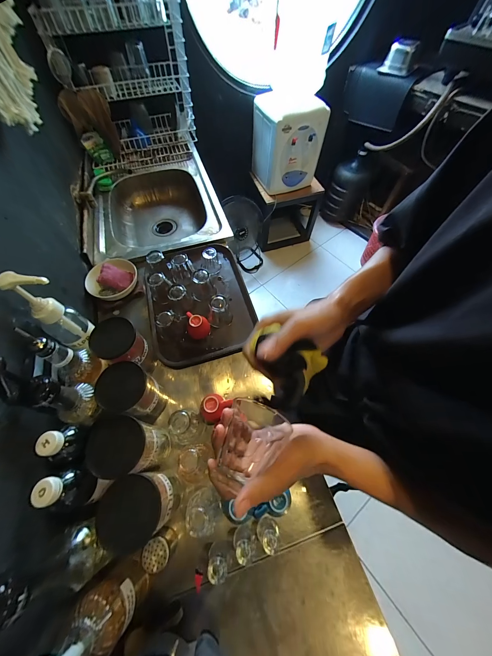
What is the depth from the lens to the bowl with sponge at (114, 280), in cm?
74.8
